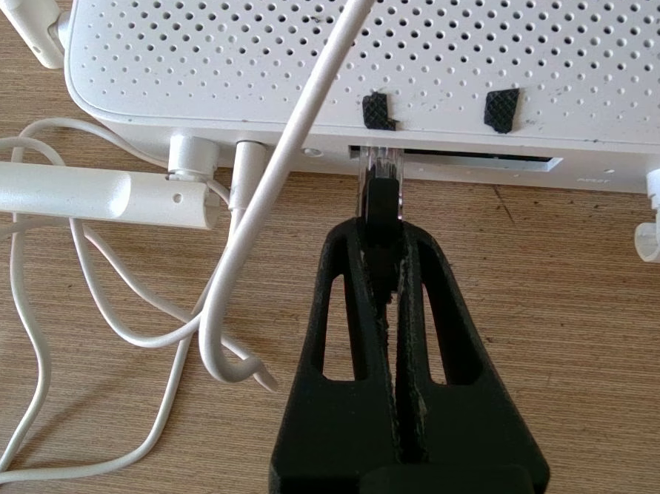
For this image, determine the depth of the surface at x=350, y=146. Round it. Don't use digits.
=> Six inches.
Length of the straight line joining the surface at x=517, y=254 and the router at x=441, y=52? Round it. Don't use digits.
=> Three inches.
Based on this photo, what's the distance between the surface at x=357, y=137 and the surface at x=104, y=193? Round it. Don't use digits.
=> Three inches.
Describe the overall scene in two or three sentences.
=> A white, router-like device with a perforated casing and two small black patches lies on a brown wood-grain surface. White cables loop across the left side, and white antenna-like parts are visible at the left and right. A black gripper reaches in from the bottom toward the edge of the device.
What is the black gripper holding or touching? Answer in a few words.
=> A clear plastic connector
